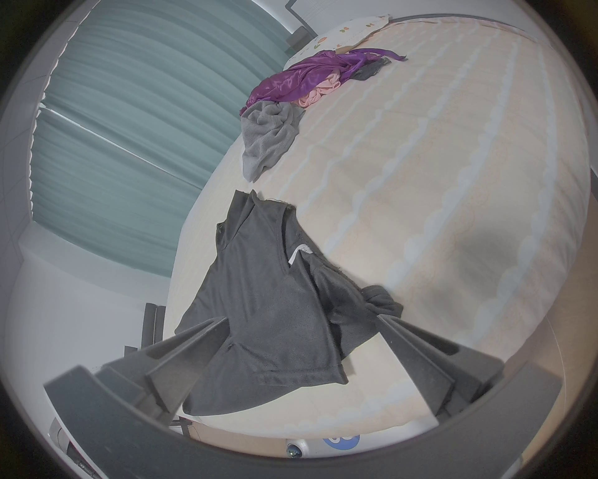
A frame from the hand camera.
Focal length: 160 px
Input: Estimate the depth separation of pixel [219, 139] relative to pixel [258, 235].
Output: Something like 37.5in.
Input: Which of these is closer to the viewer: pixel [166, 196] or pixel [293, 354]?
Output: Pixel [293, 354] is closer.
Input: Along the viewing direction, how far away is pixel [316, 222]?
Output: It's 8.2in away.
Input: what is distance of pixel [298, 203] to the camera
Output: About 9.7in.
